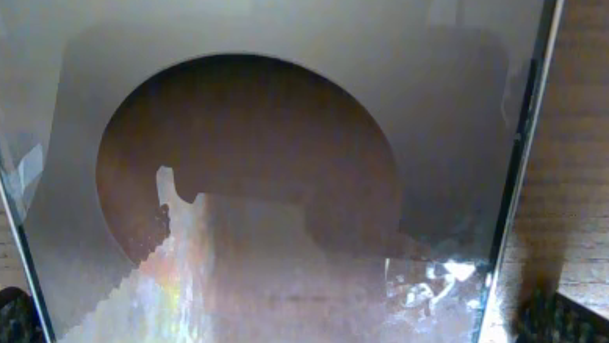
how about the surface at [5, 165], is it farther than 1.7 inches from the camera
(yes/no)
Yes.
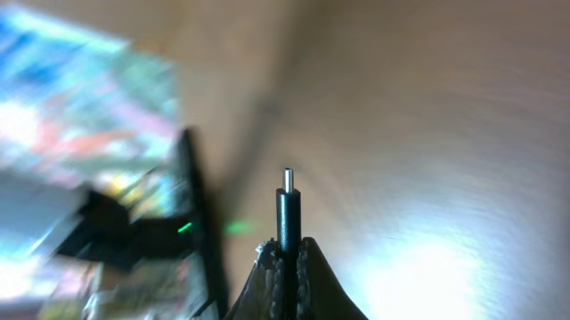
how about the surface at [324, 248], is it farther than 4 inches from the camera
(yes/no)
Yes.
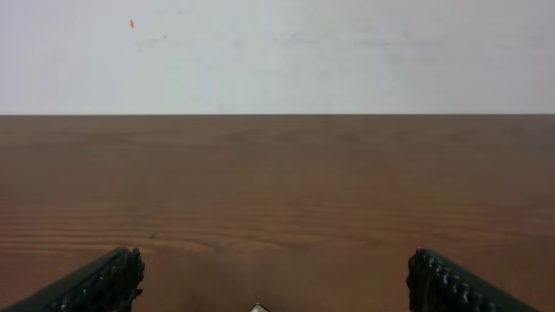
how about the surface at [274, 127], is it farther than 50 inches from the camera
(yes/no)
No.
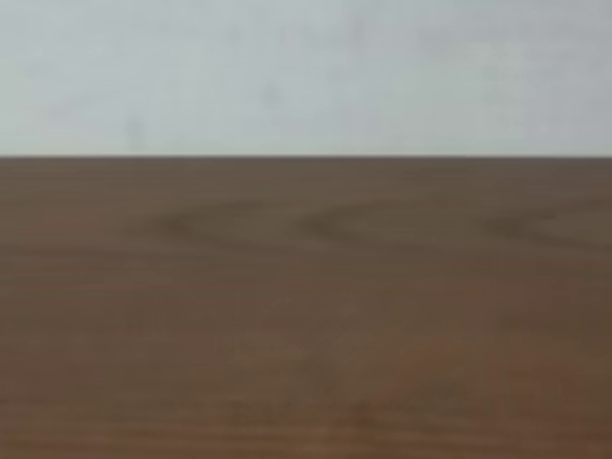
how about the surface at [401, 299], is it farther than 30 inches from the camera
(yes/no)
No.
